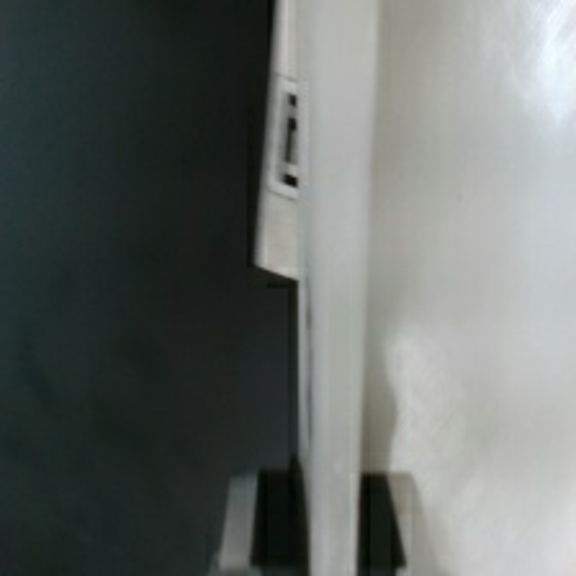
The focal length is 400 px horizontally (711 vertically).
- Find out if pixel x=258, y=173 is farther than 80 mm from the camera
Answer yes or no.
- yes
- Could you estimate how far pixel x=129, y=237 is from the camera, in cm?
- Roughly 19.3 cm from the viewpoint.
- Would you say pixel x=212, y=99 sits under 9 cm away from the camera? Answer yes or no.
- no
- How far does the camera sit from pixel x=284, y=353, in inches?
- Roughly 8.0 in.
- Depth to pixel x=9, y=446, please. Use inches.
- Estimated at 8.2 in.
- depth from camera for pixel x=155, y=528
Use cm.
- Pixel x=155, y=528 sits about 21.8 cm away.
